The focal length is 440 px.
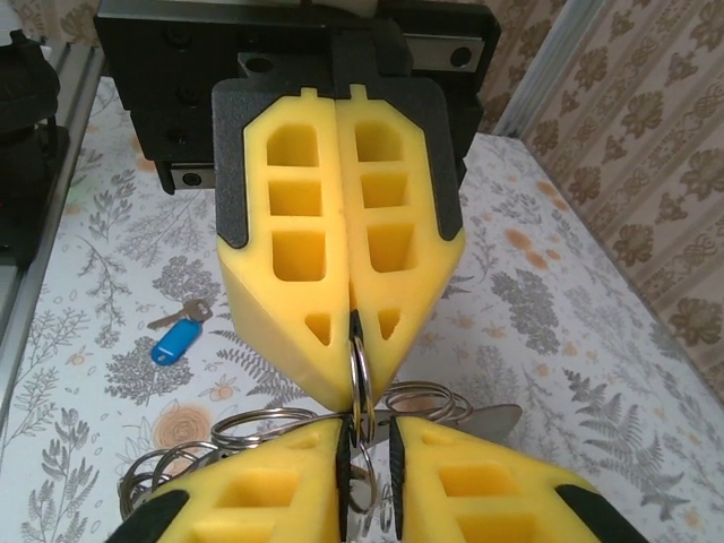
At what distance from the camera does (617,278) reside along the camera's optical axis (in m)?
0.632

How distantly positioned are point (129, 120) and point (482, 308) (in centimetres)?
48.8

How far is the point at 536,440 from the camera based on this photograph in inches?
16.25

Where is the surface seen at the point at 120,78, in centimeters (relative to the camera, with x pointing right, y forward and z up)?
(-6.0, 10.7, 4.7)

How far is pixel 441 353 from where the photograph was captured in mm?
448

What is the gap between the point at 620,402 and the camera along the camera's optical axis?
0.476 meters

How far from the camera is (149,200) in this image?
468 mm

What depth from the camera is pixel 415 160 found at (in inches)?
3.82

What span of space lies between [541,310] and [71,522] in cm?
49.0

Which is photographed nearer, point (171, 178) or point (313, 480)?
point (313, 480)

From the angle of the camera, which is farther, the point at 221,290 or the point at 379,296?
the point at 221,290

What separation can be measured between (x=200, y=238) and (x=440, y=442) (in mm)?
424

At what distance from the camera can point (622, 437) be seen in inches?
17.52

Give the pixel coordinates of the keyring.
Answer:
(360,385)

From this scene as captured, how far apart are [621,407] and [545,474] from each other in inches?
19.31

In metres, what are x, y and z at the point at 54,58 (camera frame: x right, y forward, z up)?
(-0.416, 0.584, 0.285)

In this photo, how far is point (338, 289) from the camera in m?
0.086
